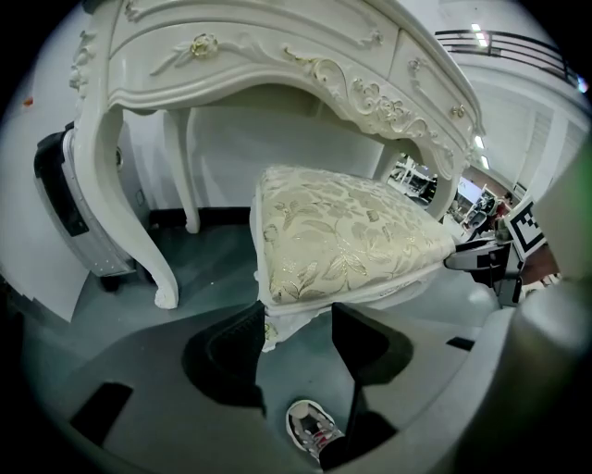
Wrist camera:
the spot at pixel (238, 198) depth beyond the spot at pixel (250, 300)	0.183 m
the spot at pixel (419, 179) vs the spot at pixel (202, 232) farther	the spot at pixel (419, 179)
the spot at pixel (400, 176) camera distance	4.020 m
